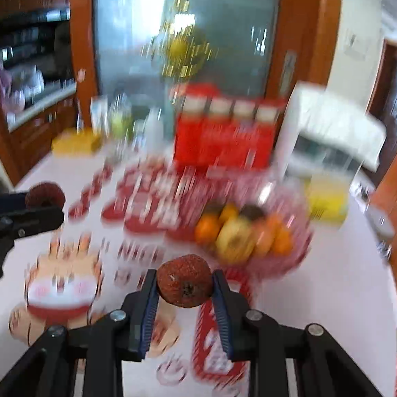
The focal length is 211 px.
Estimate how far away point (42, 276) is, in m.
0.336
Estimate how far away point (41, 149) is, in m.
1.269
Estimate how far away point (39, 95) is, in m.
1.079
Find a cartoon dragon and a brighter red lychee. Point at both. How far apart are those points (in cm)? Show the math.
Cartoon dragon: at (64, 286), depth ~ 32.9 cm
Brighter red lychee: at (184, 285), depth ~ 10.4 cm
Gap in the image plane ~ 24.1 cm
Depth gap = 32.9 - 10.4 = 22.5 cm
Total distance = sqrt(gap in the image plane**2 + depth gap**2) = sqrt(24.1**2 + 22.5**2) = 33.0 cm
